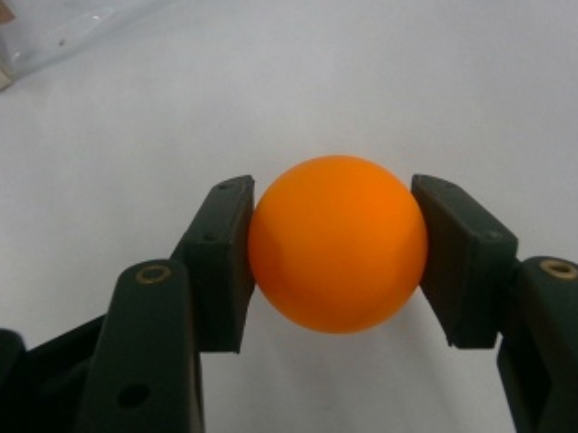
How far does the camera sit from the spot at pixel (69, 38)?
=> ~16.5 centimetres
Estimate depth: the spot at pixel (484, 24).
=> ~14.7 centimetres
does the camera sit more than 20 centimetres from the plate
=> I can't find the plate in this picture.
